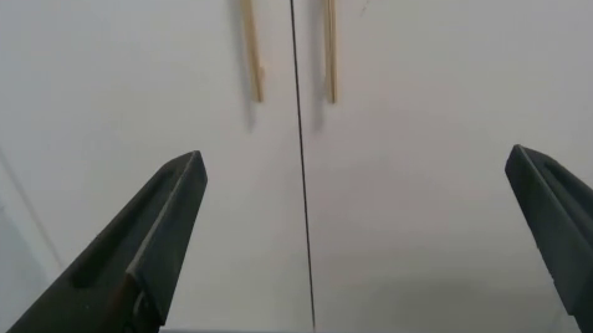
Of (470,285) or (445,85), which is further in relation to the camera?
(470,285)

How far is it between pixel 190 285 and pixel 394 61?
1.601 ft

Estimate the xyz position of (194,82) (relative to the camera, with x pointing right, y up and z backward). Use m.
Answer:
(-0.116, 0.096, -0.478)

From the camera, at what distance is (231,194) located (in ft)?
1.853

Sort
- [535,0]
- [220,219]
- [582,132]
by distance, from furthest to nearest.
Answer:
[220,219] > [582,132] > [535,0]

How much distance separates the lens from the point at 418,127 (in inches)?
18.80

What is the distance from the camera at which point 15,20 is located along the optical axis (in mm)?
461

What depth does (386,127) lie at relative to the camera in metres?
0.482

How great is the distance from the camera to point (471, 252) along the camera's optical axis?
0.581 meters

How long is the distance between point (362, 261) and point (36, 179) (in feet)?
1.570

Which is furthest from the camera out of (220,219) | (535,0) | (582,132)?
(220,219)

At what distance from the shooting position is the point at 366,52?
1.428 feet

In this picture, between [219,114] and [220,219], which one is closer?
[219,114]

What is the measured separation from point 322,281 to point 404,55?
0.383 m

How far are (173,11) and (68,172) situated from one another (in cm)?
28.3

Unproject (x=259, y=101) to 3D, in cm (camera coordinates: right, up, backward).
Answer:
(-4.1, 7.2, -45.8)

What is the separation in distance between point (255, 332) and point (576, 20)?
26.79 inches

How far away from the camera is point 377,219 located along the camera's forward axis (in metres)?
0.565

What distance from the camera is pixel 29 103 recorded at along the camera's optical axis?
517 mm

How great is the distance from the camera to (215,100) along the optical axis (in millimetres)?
487

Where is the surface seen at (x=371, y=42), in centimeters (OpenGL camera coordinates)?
(7.9, 13.1, -42.9)

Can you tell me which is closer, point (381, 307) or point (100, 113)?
point (100, 113)

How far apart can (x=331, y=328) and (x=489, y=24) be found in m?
0.558
